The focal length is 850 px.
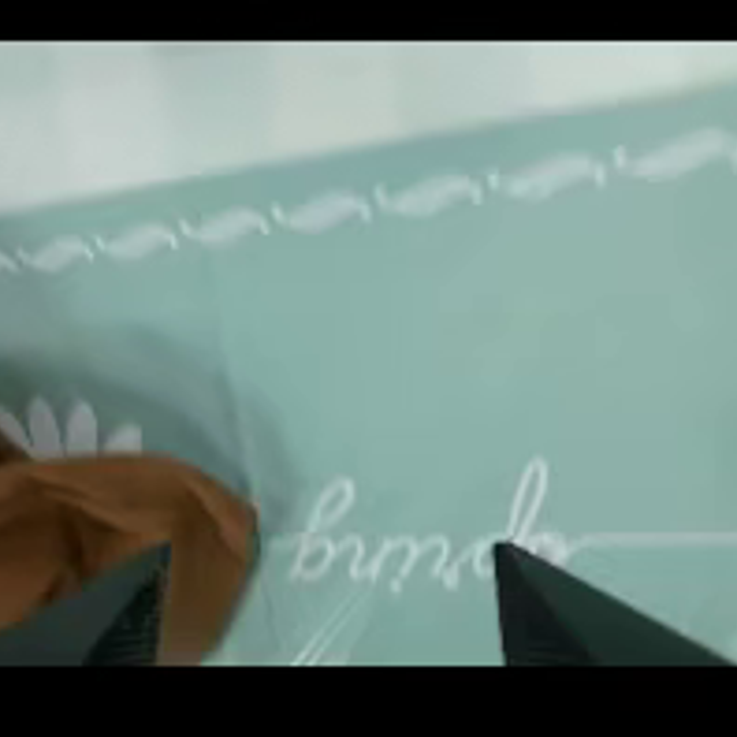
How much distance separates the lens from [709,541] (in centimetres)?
26.5

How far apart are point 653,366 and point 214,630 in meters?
0.182

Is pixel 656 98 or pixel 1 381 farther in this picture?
pixel 1 381

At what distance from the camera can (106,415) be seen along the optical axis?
33.0cm

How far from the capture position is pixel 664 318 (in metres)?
0.257

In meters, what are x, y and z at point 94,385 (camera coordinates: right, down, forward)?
(-0.107, 0.007, 0.329)

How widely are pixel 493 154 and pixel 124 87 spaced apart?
0.435 ft

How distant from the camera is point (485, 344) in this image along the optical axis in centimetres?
27.6

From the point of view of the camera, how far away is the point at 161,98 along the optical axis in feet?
0.970

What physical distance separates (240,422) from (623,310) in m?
0.139

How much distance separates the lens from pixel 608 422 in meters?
0.268

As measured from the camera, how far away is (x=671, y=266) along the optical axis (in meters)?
0.254

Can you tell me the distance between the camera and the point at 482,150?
0.265 m

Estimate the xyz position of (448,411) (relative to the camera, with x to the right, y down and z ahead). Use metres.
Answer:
(0.026, 0.014, 0.284)

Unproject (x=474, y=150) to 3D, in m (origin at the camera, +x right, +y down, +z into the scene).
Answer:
(0.032, -0.066, 0.265)

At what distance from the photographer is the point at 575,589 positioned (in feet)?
0.544

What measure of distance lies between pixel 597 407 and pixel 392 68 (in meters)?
0.123

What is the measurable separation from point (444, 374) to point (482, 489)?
0.041 metres

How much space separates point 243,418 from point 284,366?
27 mm

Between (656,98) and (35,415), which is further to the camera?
(35,415)
